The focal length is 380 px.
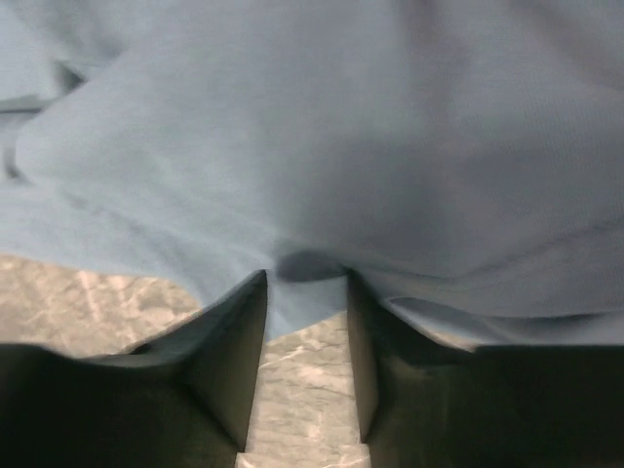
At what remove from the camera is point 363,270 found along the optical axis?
0.449 ft

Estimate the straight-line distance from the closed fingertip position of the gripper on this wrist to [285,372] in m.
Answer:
0.082

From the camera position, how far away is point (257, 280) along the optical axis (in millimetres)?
131

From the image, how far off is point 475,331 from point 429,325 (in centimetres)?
1.7

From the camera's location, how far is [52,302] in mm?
265

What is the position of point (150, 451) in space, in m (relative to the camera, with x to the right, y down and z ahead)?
(-0.025, 0.033, 0.057)

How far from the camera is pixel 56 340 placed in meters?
0.297

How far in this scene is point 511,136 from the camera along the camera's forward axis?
94 mm

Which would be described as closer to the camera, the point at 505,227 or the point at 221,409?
the point at 221,409

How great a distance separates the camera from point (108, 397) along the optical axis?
0.045m

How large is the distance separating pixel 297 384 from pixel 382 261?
11.4cm

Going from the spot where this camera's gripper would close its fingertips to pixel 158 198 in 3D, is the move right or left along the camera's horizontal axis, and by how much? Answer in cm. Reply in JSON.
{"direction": "left", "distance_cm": 5.7}

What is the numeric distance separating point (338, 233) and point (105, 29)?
10.5cm

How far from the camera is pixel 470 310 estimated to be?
129 mm

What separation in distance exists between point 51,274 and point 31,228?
0.200 ft

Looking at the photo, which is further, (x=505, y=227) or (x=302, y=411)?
(x=302, y=411)

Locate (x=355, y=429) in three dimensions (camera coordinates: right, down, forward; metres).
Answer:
(0.020, 0.109, 0.210)

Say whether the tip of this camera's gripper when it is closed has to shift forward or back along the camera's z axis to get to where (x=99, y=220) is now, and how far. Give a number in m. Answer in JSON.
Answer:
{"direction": "forward", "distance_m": 0.032}

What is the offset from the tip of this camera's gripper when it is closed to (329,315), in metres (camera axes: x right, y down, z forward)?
(0.009, 0.018, 0.019)

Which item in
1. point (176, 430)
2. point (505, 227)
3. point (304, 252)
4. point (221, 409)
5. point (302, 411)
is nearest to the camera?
point (176, 430)

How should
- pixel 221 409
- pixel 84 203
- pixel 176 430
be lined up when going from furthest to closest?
pixel 84 203 → pixel 221 409 → pixel 176 430

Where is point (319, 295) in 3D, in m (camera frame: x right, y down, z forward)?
(0.000, 0.027, 0.163)

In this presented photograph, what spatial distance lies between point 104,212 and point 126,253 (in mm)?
26

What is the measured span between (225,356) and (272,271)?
0.079 meters

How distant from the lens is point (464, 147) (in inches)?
3.89

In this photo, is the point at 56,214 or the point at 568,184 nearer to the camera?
the point at 568,184

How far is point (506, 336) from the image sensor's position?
13.4 cm
